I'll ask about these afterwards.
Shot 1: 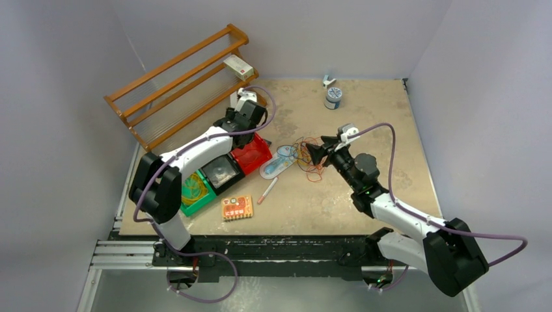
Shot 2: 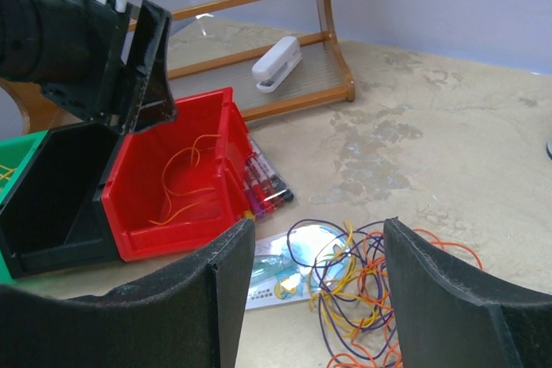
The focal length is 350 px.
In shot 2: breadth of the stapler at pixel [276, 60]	1.7 inches
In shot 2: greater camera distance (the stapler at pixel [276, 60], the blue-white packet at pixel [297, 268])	The stapler
